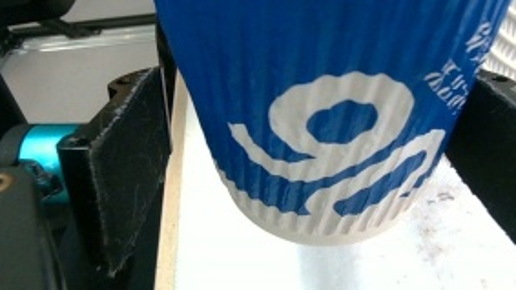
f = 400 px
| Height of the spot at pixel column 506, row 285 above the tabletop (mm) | 0 |
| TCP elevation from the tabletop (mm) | 130 |
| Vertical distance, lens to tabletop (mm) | 217 |
